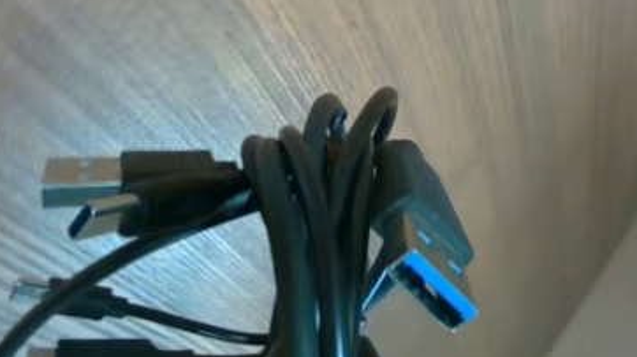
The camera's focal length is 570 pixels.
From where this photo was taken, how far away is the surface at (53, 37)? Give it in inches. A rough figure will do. About 8in from the camera.
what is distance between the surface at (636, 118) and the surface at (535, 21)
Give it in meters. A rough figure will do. Just about 0.36m.
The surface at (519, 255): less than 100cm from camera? yes
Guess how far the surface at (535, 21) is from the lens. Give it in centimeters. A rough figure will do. About 42cm from the camera.
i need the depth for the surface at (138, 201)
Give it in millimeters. That's 93mm.
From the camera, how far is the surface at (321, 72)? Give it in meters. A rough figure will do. 0.29m from the camera.
